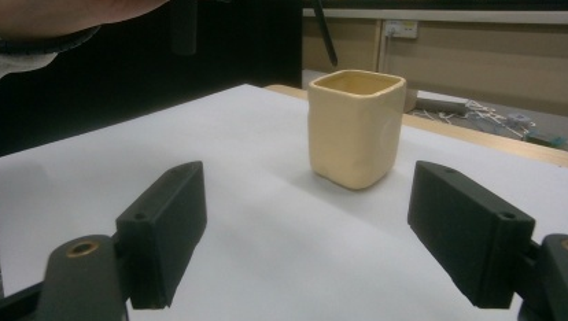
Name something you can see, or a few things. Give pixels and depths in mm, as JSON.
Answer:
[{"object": "cup", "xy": [357, 128], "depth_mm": 286}]

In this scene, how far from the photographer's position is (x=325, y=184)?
1.130 ft

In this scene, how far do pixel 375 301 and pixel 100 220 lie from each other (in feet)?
0.921

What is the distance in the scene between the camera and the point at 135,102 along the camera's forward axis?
0.805m

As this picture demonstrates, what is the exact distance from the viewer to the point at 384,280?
229 mm

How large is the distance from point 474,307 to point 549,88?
1.455 meters

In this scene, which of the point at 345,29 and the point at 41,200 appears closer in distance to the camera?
the point at 41,200

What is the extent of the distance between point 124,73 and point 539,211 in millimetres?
856

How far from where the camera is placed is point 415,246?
257mm

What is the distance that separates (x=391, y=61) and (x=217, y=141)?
4.140 ft

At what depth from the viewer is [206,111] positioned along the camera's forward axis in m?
0.577

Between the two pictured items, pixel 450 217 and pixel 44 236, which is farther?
pixel 44 236

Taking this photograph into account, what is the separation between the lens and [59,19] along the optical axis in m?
0.250

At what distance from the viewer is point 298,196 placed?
0.327 metres

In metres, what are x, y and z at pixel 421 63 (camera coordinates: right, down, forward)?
(0.643, -0.453, 1.391)

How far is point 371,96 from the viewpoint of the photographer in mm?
271

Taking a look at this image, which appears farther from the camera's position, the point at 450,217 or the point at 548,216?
the point at 548,216

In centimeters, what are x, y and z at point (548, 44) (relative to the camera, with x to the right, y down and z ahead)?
(101.8, -44.8, 115.3)
